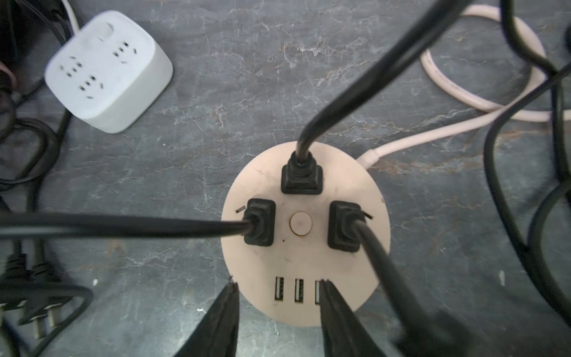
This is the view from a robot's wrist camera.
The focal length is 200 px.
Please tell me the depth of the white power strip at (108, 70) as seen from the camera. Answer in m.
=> 0.182 metres
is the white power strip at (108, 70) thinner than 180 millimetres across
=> yep
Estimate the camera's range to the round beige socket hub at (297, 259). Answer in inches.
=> 4.9 inches
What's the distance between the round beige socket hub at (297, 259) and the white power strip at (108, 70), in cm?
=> 22.5 centimetres
